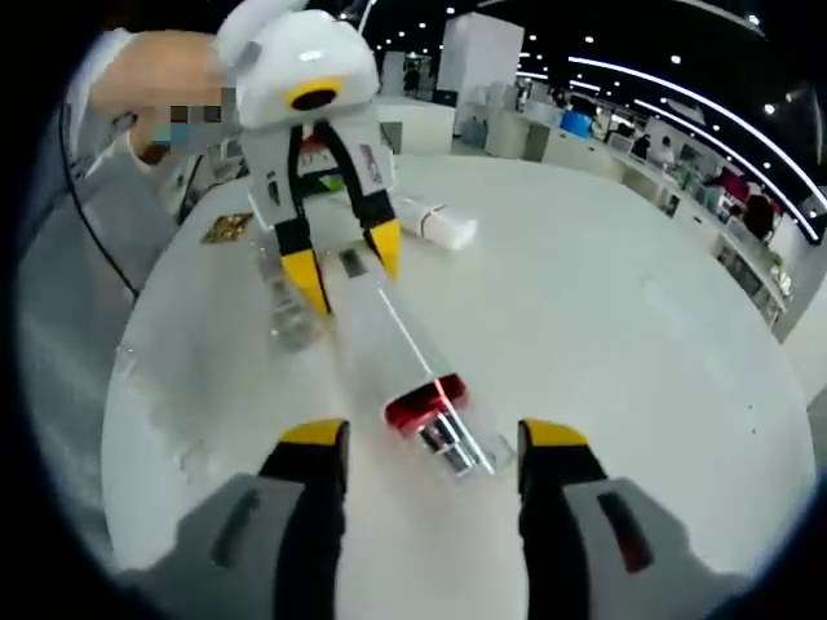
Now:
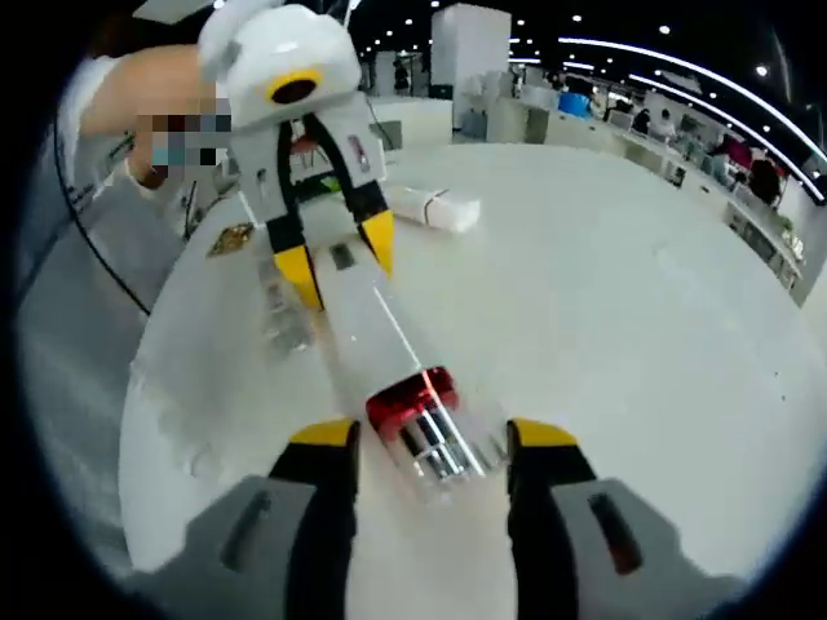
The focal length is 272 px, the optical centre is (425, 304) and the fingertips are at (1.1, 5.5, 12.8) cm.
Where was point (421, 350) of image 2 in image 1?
[431, 358]
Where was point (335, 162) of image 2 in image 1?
[344, 167]
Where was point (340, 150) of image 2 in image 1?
[351, 158]
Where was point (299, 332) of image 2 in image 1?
[302, 332]
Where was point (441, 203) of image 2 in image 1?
[439, 218]
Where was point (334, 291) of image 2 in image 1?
[343, 298]
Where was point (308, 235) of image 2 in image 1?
[314, 240]
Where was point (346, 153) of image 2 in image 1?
[357, 160]
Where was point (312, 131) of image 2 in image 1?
[321, 133]
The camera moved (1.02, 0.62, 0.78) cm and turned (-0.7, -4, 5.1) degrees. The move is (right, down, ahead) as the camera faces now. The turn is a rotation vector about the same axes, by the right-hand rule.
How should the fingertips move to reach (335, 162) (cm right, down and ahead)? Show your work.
Same point in image 1: (344, 167)
Lens distortion: too large to triangulate
Estimated depth ≈ 14.7 cm
Right of the camera ≈ -5.7 cm
Down from the camera ≈ -9.0 cm
Offset = (right, down, depth) - fingertips = (-5.7, -9.0, 14.7) - (1.1, 5.5, 12.8) = (-6.8, -14.5, 1.9) cm
Between the fingers? no
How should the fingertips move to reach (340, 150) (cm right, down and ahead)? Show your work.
Same point in image 1: (351, 158)
Lens distortion: too large to triangulate
Estimated depth ≈ 13.8 cm
Right of the camera ≈ -5.1 cm
Down from the camera ≈ -9.2 cm
Offset = (right, down, depth) - fingertips = (-5.1, -9.2, 13.8) - (1.1, 5.5, 12.8) = (-6.2, -14.7, 1.0) cm
Between the fingers? no
